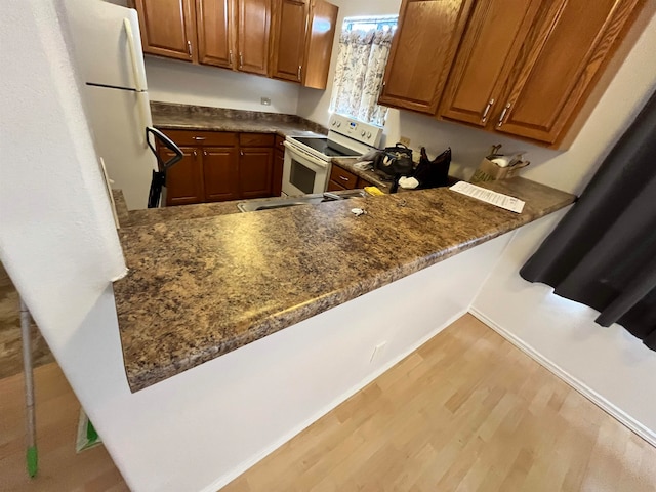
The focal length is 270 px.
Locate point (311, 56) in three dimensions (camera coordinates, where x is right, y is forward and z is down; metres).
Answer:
(-0.18, 2.85, -2.02)

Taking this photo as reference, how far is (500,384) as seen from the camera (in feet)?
5.51

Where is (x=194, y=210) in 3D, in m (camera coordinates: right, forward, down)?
(-0.55, 1.11, -0.15)

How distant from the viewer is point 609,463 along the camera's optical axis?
138 cm

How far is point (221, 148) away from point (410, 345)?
2.59 metres

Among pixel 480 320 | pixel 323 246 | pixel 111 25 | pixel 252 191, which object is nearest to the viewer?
pixel 323 246

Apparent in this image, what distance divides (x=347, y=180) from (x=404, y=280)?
1.38m

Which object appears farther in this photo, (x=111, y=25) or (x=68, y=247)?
(x=111, y=25)

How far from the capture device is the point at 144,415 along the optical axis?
647mm

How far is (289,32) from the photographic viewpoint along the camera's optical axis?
2.71 m

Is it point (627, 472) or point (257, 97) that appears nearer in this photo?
point (627, 472)

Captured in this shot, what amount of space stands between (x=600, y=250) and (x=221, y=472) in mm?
2076

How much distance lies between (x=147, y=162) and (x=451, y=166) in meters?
2.39

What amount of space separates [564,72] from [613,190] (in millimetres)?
637

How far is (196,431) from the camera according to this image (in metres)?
0.78

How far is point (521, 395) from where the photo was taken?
5.40 ft

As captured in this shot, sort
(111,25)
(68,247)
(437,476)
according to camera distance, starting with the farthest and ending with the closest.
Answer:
(111,25) > (437,476) > (68,247)

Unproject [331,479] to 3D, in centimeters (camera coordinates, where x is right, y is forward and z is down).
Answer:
(2, 115, 101)

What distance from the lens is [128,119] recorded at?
1.90 metres

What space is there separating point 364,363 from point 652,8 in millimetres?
2096

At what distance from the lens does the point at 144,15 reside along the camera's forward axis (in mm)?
2162

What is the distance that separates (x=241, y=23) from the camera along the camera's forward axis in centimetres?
251

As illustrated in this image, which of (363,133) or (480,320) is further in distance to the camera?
(363,133)
